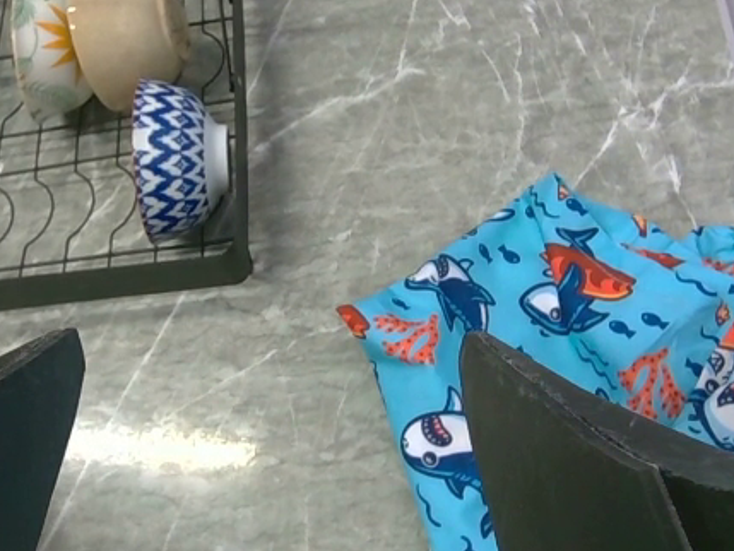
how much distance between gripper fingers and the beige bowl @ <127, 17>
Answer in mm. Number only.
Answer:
404
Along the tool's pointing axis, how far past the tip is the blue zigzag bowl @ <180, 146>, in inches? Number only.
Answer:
9.8
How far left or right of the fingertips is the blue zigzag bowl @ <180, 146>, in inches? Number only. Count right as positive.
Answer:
-2.6
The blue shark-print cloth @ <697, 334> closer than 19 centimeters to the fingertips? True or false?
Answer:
False.
